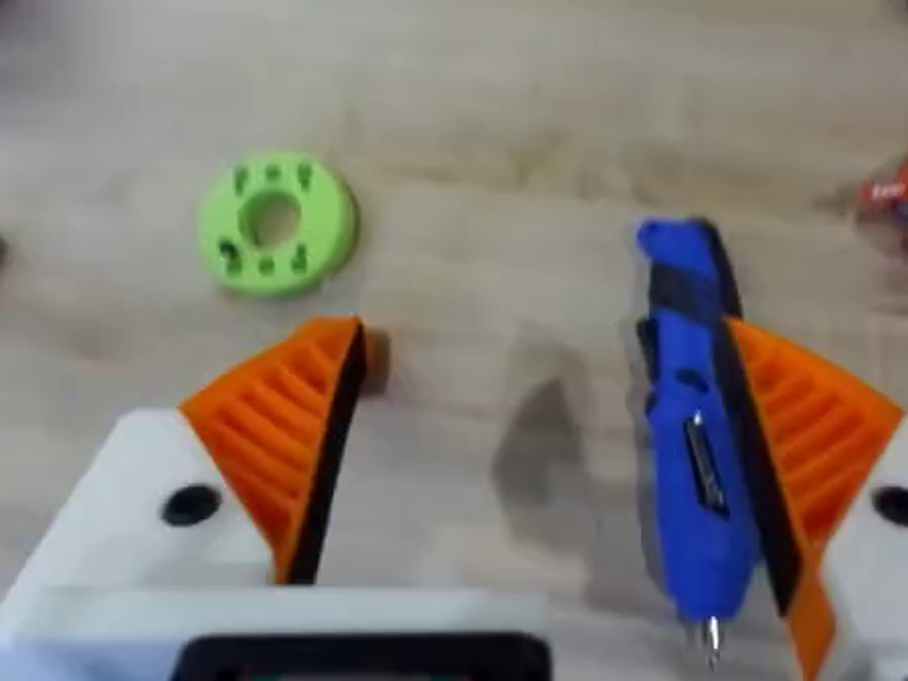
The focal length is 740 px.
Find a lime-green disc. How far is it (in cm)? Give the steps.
Pixel: (278, 209)
Opposite edges: (199, 224), (354, 224)
Size in pixels = 354 - 199 = 155 px
Real size: about 9.1 cm
Depth = focal length * real size / size in pixels = 740 * 9.1 / 155 = 43.4 cm
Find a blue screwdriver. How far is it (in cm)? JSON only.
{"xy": [700, 490], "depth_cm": 34.9}
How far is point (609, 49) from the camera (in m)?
0.45
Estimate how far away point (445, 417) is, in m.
0.41
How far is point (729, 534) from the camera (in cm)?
34.4
